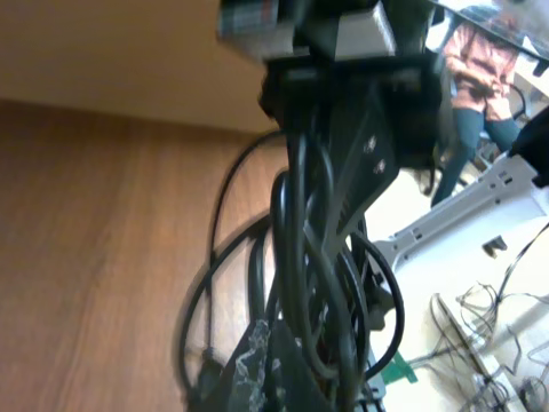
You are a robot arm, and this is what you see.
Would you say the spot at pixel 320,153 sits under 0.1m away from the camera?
No.
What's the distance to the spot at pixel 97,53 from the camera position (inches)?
30.2
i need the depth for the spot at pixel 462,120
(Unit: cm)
229.3
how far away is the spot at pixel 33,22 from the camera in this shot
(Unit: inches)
28.1
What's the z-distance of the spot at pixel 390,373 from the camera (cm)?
154.0
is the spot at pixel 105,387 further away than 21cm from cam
Yes.
